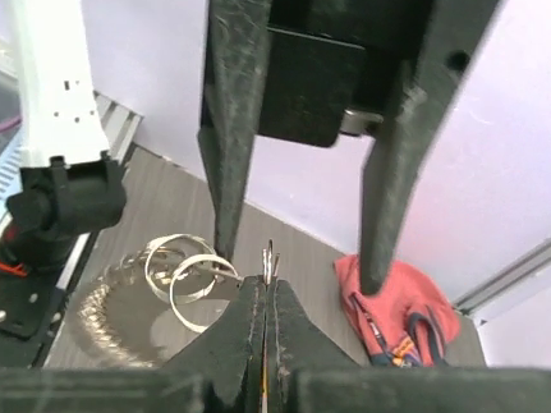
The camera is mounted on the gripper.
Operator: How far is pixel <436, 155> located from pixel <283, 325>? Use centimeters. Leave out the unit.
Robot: 74.4
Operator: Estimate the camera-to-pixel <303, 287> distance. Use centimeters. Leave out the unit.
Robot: 76.1
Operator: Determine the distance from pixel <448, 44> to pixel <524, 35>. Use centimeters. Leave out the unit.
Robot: 59.8
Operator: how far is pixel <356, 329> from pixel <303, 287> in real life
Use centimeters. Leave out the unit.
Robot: 10.0
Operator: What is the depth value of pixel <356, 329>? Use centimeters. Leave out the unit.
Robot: 73.7
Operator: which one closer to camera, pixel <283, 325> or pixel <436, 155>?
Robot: pixel <283, 325>
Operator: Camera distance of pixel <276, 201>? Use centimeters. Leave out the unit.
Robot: 86.5
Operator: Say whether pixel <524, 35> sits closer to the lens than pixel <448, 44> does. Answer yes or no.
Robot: no
